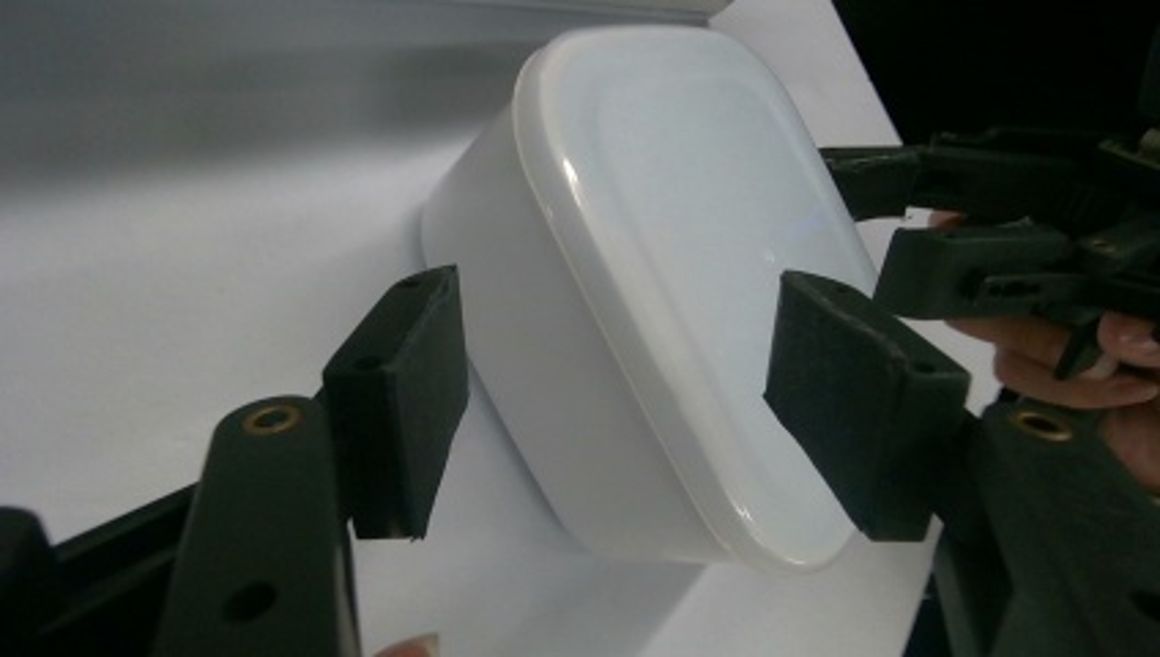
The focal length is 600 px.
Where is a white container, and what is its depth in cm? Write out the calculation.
Pixel: (625, 212)
Edge pixels: (544, 48), (795, 568)
Apparent size = sqrt((795 - 544)^2 + (568 - 48)^2) = 577 px
Real size: about 11.1 cm
Depth = focal length * real size / apparent size = 600 * 11.1 / 577 = 11.5 cm
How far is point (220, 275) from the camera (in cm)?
12.2
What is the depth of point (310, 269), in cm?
13.5
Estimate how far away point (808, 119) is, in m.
0.37
